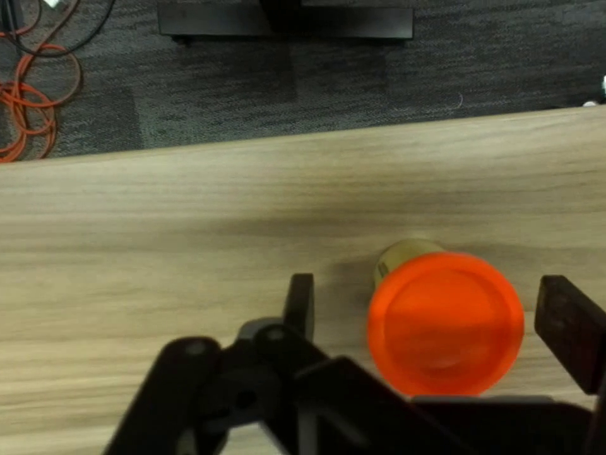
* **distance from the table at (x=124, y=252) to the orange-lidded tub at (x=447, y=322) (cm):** 13.6
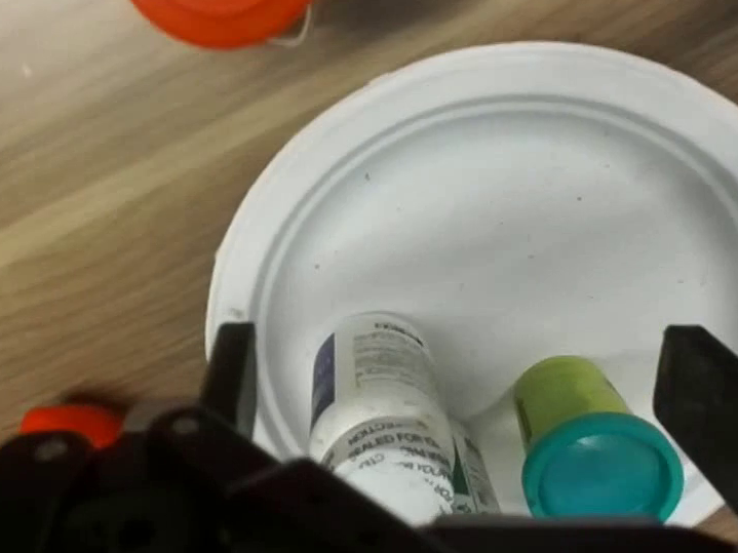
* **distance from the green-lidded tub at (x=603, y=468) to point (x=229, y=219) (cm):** 15.5
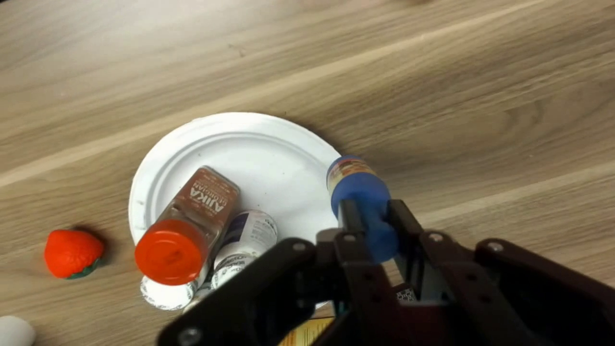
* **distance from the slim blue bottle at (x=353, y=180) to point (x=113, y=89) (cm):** 22.6
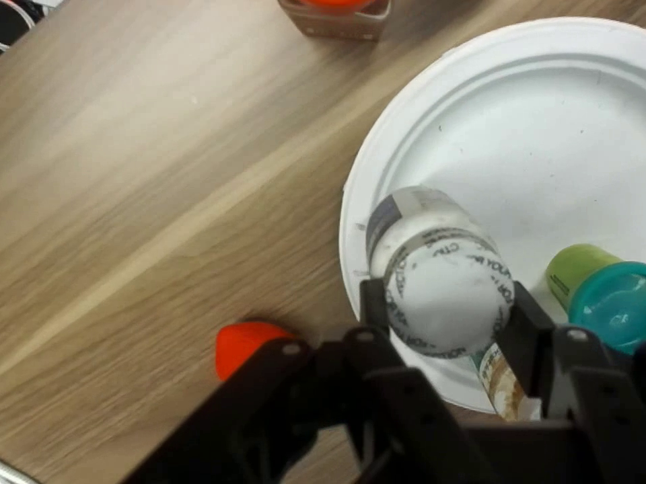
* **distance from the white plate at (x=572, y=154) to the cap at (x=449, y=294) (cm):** 15.8
